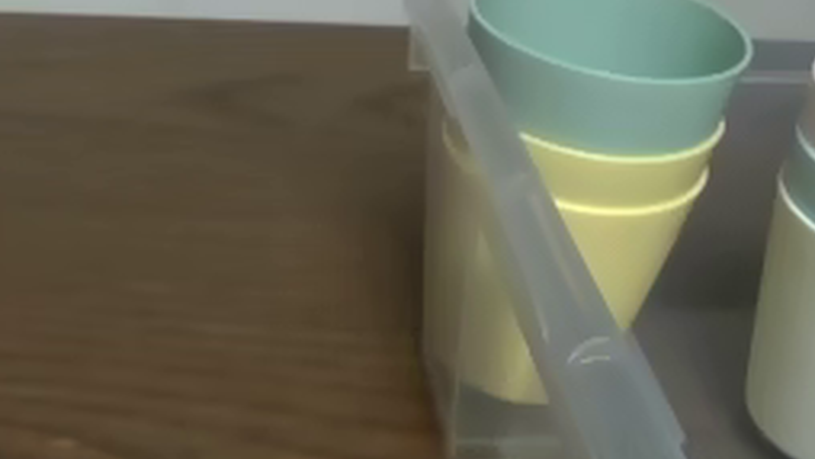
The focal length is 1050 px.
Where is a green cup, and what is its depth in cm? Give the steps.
Location: (640, 94)
Edge pixels: (472, 40), (732, 83)
Apparent size = √((732 − 472)² + (83 − 40)²) = 264 px
Physical size ≈ 6.5 cm
Distance from the camera = focal length × physical size / apparent size = 1050 × 6.5 / 264 = 25.9 cm
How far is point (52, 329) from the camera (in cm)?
37.5
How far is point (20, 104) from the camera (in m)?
0.519
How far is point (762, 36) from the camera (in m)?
0.333
